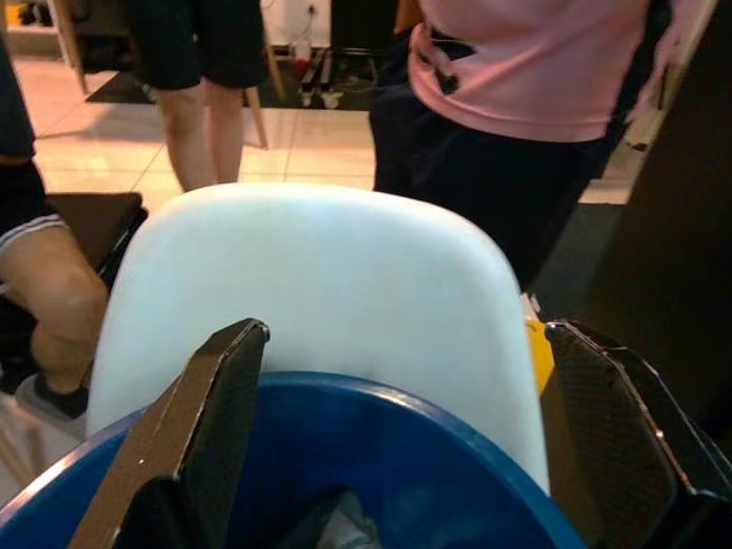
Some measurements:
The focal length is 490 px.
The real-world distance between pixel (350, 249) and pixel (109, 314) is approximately 16.6 cm.
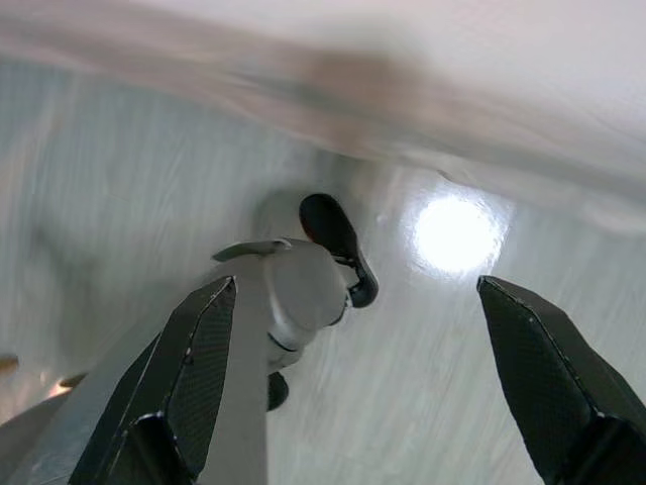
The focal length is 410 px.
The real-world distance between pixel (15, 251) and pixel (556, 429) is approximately 89.6 cm.
